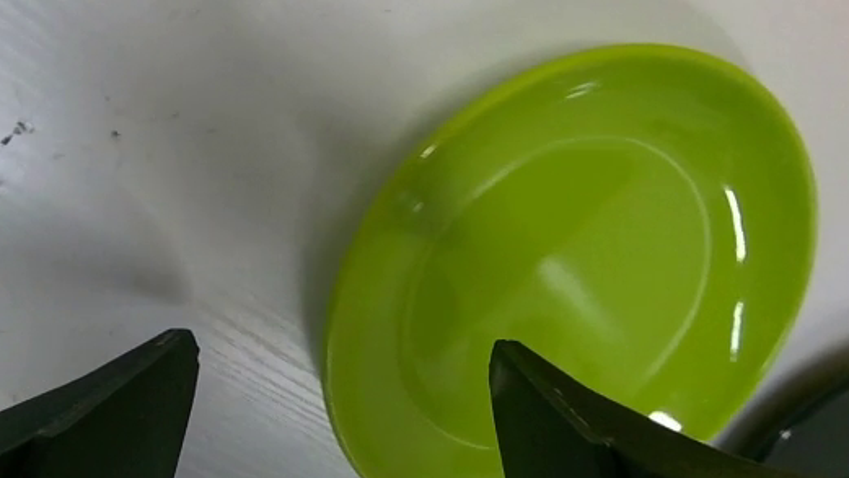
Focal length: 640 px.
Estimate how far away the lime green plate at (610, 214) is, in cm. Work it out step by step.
Physical span ≈ 14.6 cm
Edges: (326, 394), (806, 164)
Span in pixels = √((806 − 326)² + (394 − 164)²) = 532 px
Depth = focal length × physical span / span in pixels = 640 × 14.6 / 532 = 17.6 cm
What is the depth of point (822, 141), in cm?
19.1
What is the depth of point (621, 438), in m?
0.09
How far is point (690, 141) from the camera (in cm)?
17.2
